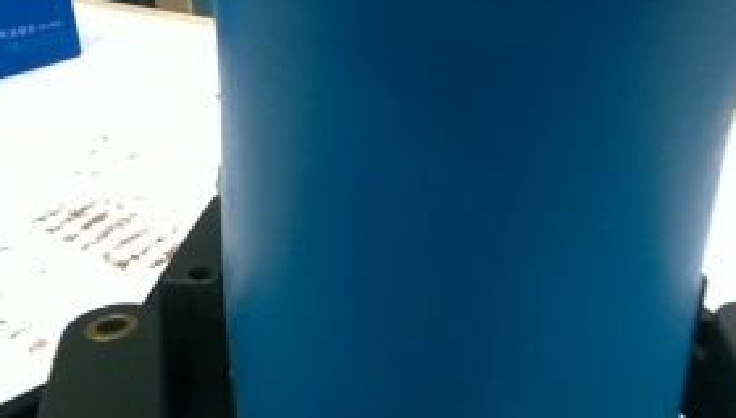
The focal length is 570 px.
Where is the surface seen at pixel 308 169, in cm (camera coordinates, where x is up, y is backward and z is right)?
(0.4, -5.3, -0.6)

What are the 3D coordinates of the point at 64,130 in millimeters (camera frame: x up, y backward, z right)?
(44, -315, -171)

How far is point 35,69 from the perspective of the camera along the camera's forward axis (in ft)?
1.35

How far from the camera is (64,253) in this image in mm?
215

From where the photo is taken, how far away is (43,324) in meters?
0.18

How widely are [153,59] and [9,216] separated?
234 millimetres

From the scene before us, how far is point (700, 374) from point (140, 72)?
1.338ft

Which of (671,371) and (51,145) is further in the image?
(51,145)

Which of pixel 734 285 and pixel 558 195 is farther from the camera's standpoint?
pixel 734 285

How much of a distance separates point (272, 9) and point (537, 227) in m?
0.03

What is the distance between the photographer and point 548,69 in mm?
45

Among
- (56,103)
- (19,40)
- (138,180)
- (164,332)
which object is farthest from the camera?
(19,40)

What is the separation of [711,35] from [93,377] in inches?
2.79

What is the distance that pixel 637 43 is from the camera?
0.05 metres

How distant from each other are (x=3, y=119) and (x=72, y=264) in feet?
0.57

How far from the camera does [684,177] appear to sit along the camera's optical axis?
54 mm

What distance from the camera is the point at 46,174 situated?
10.62 inches

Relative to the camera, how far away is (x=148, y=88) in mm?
376

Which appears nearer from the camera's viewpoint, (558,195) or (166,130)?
(558,195)

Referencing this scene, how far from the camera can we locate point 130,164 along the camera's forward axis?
0.28m

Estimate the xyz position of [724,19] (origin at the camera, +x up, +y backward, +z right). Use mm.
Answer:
(16, -49, 30)

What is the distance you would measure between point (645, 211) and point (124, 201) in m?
0.23

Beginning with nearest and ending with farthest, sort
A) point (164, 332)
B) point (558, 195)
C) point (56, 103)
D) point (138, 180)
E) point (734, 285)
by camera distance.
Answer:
point (558, 195), point (164, 332), point (734, 285), point (138, 180), point (56, 103)
